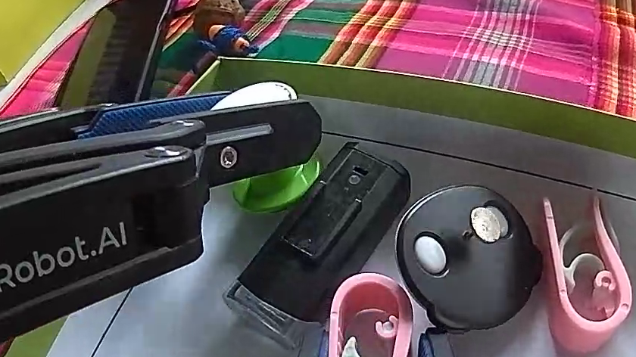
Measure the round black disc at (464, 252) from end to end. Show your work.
Real span ≈ 4.2 cm
Opposite edges: (430, 193), (505, 322)
Apparent span = √((505 − 430)² + (322 − 193)²) = 149 px
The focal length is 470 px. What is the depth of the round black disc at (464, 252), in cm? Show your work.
Distance = focal length × real span ÷ apparent span = 470 × 4.2 ÷ 149 = 13.2 cm
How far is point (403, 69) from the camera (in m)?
0.202
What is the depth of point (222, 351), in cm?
13.9
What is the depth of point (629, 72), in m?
0.183
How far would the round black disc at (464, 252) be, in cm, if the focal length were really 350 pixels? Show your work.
Distance = focal length × real span ÷ apparent span = 350 × 4.2 ÷ 149 = 9.9 cm
